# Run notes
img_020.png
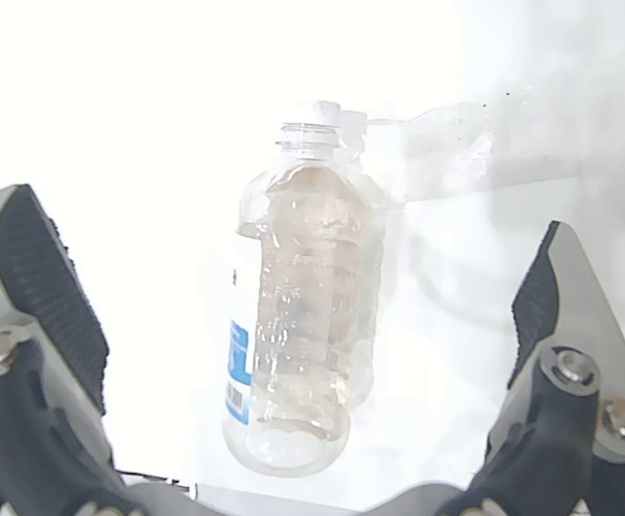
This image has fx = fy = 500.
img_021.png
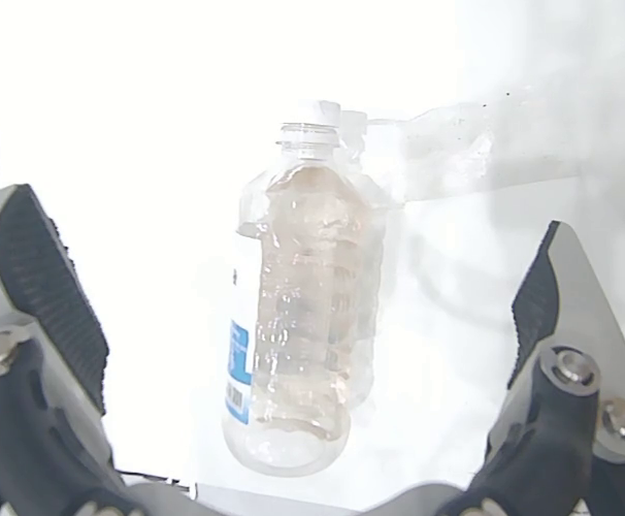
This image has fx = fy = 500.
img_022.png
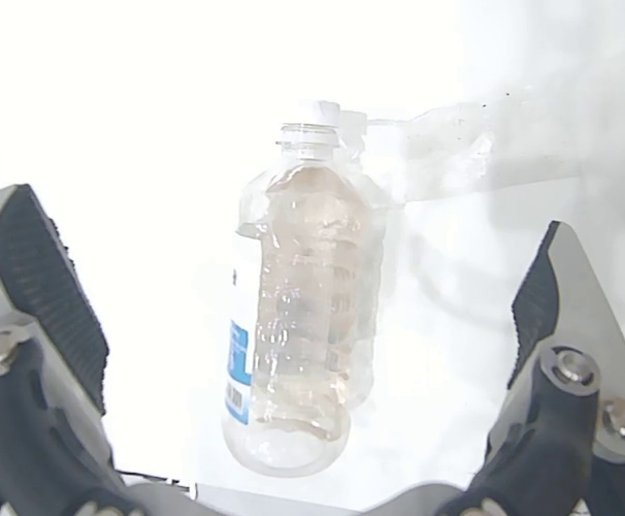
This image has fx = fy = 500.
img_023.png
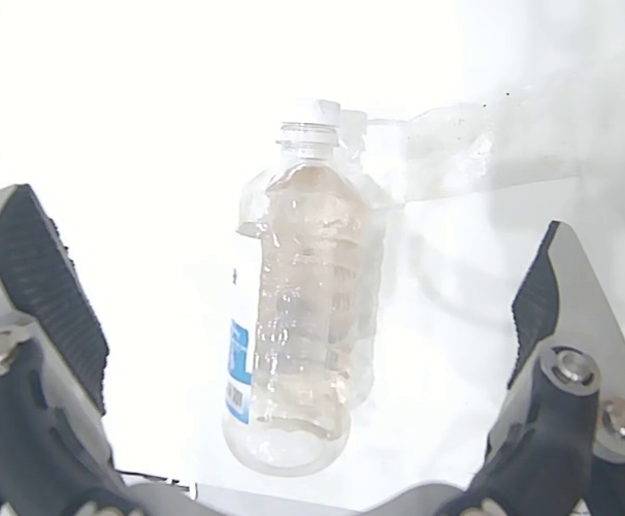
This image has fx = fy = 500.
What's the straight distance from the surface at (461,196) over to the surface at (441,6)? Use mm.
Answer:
97 mm
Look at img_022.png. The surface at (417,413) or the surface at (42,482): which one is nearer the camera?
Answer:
The surface at (42,482)
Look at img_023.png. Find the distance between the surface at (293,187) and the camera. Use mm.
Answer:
278 mm
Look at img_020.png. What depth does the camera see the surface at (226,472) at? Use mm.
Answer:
329 mm
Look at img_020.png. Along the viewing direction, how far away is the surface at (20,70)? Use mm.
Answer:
318 mm
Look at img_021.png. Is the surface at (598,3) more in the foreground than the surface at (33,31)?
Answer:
Yes
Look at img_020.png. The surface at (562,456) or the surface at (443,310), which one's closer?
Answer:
The surface at (562,456)
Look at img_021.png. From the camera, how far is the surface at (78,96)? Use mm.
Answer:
308 mm
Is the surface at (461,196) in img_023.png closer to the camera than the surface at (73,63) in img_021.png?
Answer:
Yes
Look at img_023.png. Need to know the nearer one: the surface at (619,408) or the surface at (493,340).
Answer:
The surface at (619,408)
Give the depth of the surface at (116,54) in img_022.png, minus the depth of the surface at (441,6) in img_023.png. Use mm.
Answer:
56 mm
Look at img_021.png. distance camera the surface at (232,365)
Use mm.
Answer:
243 mm
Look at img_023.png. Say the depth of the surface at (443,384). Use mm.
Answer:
278 mm
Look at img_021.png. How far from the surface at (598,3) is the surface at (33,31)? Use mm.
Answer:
338 mm
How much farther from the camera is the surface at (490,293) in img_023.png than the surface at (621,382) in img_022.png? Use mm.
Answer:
168 mm
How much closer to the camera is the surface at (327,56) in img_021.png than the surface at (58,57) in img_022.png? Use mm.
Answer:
48 mm
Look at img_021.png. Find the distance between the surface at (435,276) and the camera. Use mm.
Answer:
267 mm
